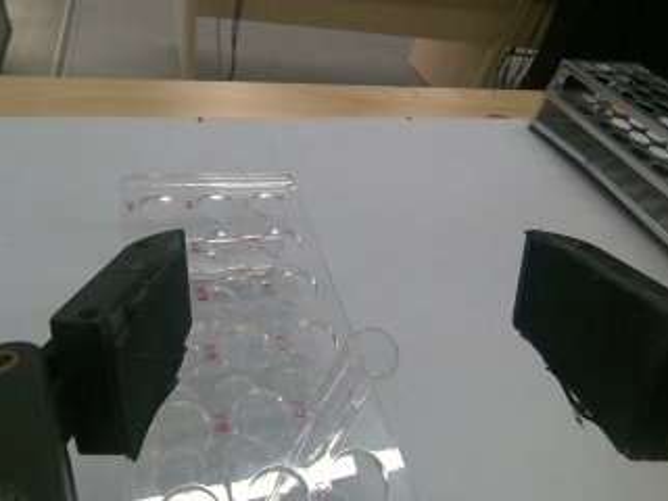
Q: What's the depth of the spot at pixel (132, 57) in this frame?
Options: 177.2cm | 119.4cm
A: 177.2cm
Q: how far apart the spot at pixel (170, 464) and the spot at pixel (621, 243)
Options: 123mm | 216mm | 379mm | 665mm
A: 379mm
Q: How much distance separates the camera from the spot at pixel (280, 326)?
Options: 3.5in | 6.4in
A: 6.4in
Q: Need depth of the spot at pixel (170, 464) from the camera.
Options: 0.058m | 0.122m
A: 0.122m
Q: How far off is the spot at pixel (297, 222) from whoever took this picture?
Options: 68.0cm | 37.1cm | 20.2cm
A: 20.2cm
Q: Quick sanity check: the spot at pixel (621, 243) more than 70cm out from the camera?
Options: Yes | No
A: No
